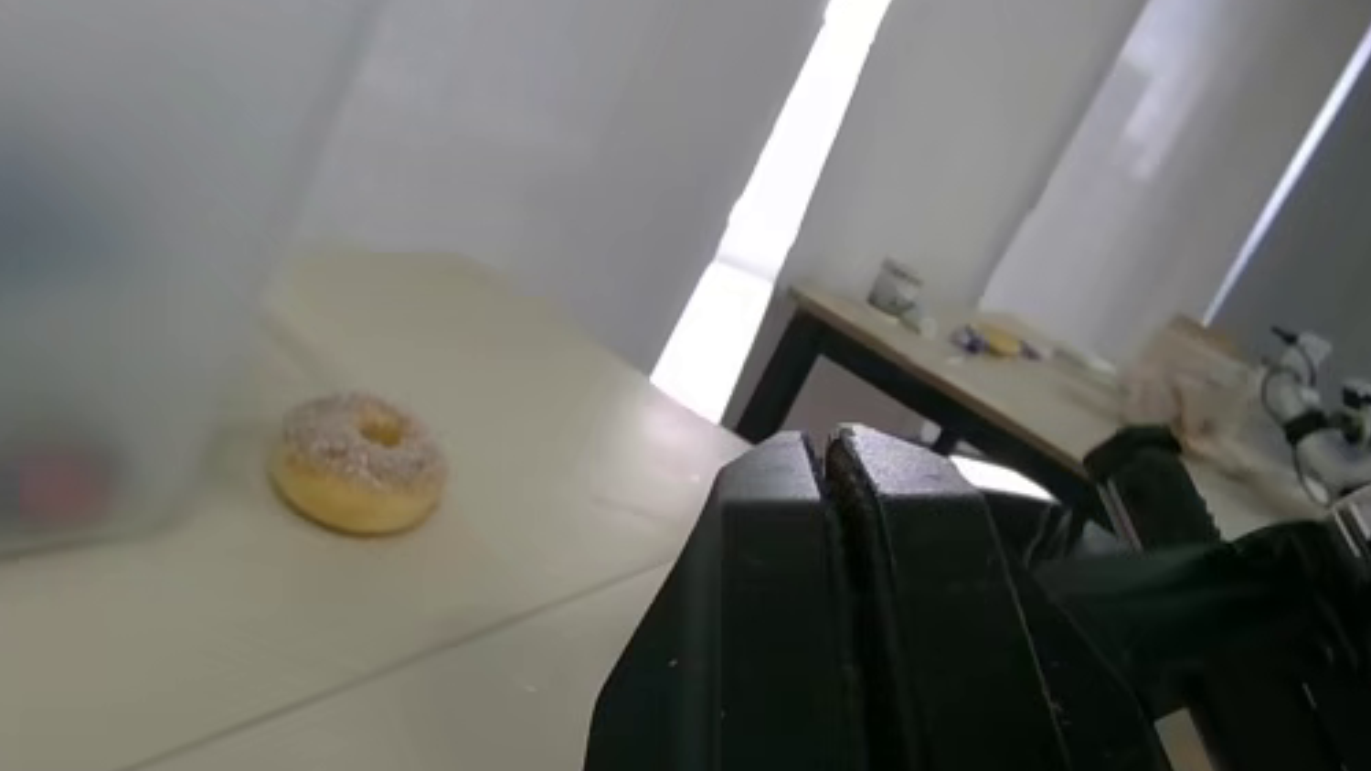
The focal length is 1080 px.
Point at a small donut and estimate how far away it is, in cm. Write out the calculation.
Position in the image: (357, 465)
Edge pixels: (279, 438), (441, 492)
Apparent span = sqrt((441 - 279)**2 + (492 - 438)**2) = 171 px
True span ~ 7.4 cm
Distance = focal length * true span / apparent span = 1080 * 7.4 / 171 = 46.7 cm
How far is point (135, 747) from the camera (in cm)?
31.5
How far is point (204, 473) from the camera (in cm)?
45.9
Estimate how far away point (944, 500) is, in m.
0.076
